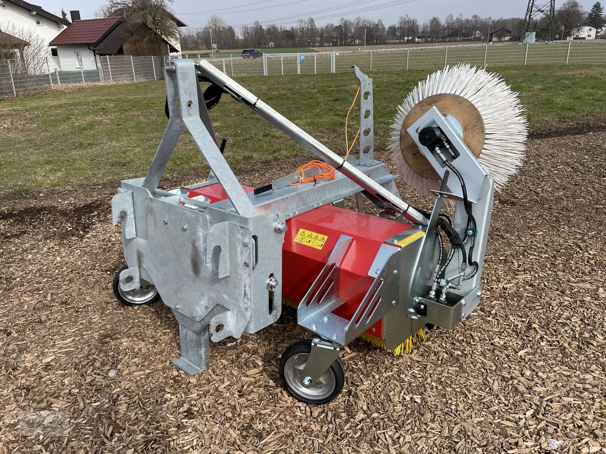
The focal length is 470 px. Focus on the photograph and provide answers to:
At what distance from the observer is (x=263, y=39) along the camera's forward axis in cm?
7312

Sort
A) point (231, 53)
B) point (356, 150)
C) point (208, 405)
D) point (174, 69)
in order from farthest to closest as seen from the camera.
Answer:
1. point (231, 53)
2. point (356, 150)
3. point (208, 405)
4. point (174, 69)

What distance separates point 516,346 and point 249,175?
4828 millimetres

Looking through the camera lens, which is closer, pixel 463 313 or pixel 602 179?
pixel 463 313

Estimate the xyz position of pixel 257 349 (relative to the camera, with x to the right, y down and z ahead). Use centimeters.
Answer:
(-31, 82, 314)

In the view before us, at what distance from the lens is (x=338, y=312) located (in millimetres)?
2742

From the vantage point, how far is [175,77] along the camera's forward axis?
91.2 inches

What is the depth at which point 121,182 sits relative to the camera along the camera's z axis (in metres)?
2.87

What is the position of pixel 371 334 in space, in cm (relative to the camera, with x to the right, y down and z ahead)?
(40, 62, 272)

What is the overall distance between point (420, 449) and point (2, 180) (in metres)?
7.33

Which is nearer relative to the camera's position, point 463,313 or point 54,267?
point 463,313

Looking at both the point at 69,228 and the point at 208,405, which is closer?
the point at 208,405

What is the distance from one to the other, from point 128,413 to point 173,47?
41.6 meters

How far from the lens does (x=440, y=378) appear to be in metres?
2.87

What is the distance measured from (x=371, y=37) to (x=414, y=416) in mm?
80419

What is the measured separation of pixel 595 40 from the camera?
47.6 m

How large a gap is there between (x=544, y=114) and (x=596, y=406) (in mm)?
10131

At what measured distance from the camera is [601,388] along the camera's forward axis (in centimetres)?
273

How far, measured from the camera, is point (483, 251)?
2689 millimetres

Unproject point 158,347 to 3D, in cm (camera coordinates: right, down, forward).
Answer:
(-98, 82, 318)

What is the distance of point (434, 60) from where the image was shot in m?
29.0

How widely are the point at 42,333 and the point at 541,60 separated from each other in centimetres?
2803

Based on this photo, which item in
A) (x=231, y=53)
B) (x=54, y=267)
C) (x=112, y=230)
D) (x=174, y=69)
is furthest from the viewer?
(x=231, y=53)
